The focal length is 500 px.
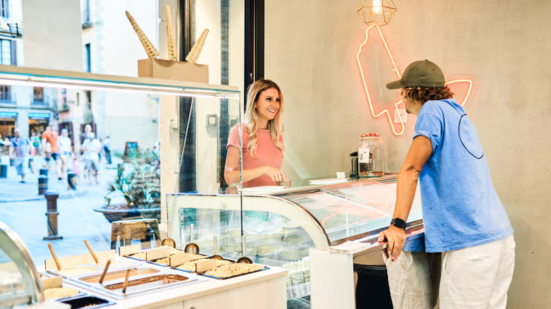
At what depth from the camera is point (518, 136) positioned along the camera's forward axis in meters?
3.53

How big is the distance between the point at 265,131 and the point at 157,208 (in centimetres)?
123

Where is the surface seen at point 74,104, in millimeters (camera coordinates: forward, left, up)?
(2168, 877, 217)

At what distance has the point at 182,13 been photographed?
15.6ft

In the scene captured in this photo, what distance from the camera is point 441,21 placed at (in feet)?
12.9

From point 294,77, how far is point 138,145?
107 inches

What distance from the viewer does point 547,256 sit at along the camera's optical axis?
340 cm

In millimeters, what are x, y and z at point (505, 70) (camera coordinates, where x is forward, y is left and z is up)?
(3596, -1664, 606)

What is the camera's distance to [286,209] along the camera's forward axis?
226 cm

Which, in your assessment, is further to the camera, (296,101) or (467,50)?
(296,101)

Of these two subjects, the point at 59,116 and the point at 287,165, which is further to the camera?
the point at 287,165

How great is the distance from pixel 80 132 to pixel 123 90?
15.1 inches

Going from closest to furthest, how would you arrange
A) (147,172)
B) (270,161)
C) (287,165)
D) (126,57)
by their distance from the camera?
(147,172) < (270,161) < (126,57) < (287,165)

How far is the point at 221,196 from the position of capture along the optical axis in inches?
92.6

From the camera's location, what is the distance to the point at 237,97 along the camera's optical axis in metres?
2.22

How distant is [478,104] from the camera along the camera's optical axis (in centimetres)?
373

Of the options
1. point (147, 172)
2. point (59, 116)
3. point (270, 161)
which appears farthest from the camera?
point (270, 161)

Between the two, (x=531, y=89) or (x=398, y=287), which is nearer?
(x=398, y=287)

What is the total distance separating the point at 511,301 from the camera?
11.7 ft

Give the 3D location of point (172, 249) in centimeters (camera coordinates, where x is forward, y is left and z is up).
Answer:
(234, 49, -45)

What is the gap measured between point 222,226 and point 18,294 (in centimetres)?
113

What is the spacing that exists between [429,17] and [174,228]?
109 inches

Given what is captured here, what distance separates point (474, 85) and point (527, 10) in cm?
62
